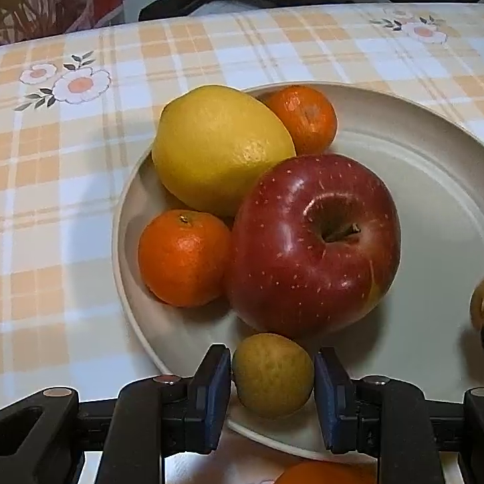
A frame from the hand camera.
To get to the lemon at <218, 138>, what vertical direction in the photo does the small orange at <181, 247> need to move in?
Up.

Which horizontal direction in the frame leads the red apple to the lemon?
Left.

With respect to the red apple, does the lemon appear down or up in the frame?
Up.

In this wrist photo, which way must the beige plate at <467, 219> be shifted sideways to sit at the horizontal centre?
Left.

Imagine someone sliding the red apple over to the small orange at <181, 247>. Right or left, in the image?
Left.

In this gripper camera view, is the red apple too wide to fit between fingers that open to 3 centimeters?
Yes.

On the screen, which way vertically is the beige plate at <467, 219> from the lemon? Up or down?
Down.

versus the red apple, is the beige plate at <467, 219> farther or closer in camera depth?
Farther.

